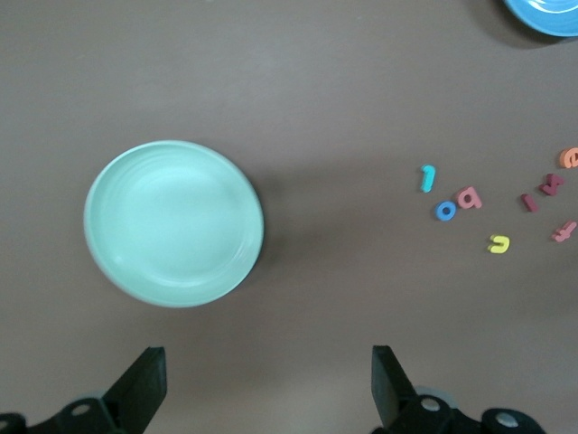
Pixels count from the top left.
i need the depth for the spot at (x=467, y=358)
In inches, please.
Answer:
20.4 in.
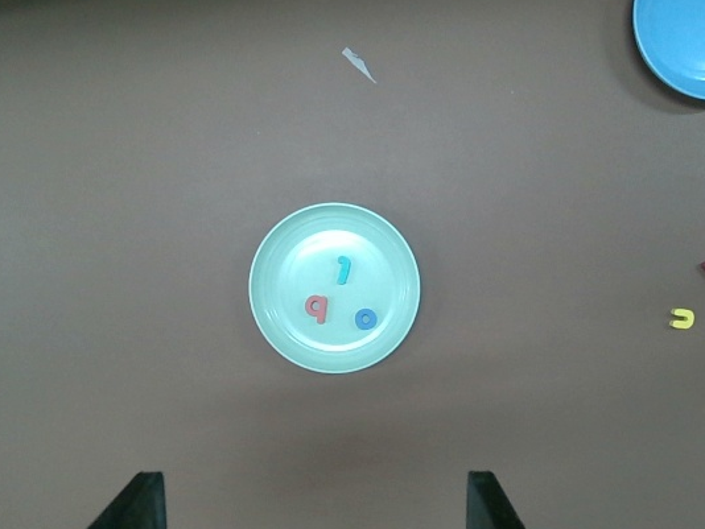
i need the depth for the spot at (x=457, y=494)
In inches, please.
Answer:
24.3 in.
